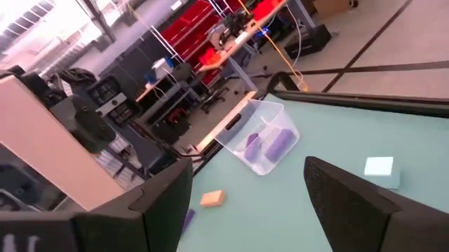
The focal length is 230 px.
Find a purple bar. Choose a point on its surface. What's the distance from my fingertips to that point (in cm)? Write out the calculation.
Where the fingertips would meet: at (247, 165), depth ≈ 10.9 cm
Purple bar: at (285, 138), depth ≈ 45.7 cm
Ahead = object depth - fingertip depth = 45.7 - 10.9 = 34.8 cm
Right of the fingertips ≈ 11.1 cm
Down from the fingertips ≈ 0.5 cm
Total distance = √(ahead² + right² + down²) = √(34.8² + 11.1² + 0.5²) = 36.5 cm
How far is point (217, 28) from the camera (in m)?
2.624
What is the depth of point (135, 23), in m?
3.836
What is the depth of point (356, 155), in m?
0.351
